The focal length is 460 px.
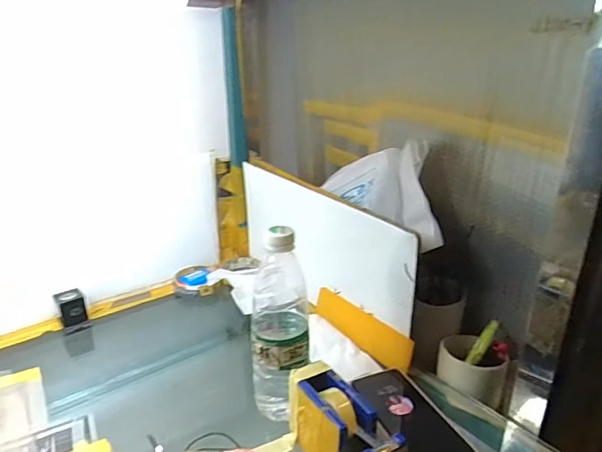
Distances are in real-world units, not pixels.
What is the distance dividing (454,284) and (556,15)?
1.149 ft

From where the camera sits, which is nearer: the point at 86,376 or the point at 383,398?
the point at 383,398

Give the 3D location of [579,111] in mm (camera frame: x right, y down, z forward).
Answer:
(247, -101, 416)

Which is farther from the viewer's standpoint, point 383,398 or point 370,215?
point 370,215

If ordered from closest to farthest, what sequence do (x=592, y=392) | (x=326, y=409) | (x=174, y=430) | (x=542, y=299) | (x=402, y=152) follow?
(x=326, y=409), (x=542, y=299), (x=592, y=392), (x=402, y=152), (x=174, y=430)

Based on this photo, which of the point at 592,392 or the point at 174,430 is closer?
the point at 592,392

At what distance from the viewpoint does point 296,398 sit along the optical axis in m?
0.480

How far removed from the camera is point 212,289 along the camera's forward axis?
0.833 metres

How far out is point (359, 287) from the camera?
0.679 metres

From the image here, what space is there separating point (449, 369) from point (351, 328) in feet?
0.514

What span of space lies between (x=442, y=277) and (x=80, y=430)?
0.510m

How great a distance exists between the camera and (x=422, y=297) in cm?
70.7

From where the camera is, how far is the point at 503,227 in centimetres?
60.0

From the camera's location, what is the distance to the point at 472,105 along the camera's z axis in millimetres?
627

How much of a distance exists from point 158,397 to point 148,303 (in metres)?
0.169

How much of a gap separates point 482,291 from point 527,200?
0.503 feet

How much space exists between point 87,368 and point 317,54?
2.410 feet

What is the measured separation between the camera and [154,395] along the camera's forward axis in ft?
2.699

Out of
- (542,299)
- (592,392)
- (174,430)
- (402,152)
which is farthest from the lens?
(174,430)

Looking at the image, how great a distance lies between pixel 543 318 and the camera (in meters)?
0.485

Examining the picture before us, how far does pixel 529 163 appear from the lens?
0.550 meters

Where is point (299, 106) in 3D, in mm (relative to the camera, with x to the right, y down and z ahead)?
(-3, -257, 992)

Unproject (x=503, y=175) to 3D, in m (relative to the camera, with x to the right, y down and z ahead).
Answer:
(0.256, -0.064, 0.589)
